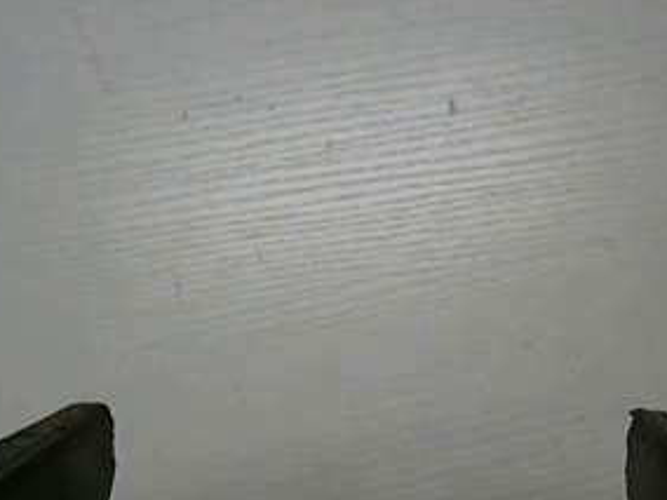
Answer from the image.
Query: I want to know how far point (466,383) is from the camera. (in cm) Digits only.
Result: 30.9
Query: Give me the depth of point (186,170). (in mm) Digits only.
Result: 319
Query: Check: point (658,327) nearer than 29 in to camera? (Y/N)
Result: Y
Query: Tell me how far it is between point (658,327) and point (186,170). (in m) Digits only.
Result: 0.170
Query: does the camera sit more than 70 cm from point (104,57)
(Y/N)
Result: N
